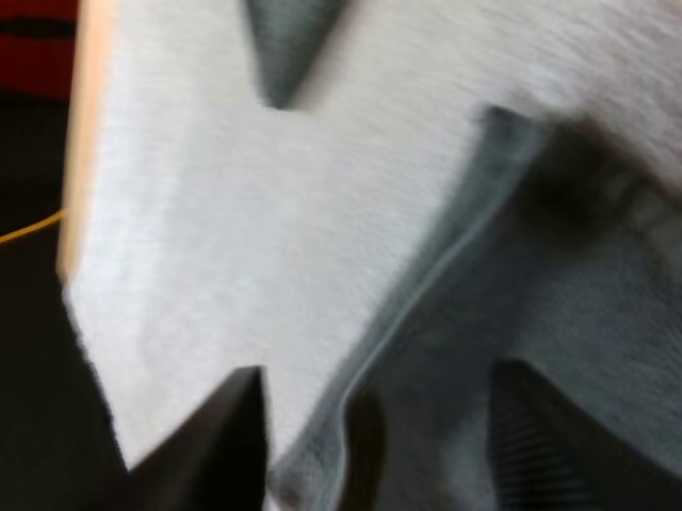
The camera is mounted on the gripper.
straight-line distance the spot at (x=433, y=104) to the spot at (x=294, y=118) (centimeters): 6.4
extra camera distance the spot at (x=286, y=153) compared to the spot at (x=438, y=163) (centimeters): 5.6
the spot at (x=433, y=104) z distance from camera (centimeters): 16.4
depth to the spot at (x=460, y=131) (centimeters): 15.9
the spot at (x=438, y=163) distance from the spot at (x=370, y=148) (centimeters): 2.7
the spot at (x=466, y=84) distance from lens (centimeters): 15.6
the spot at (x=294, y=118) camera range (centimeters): 21.5
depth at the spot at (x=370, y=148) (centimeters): 18.6
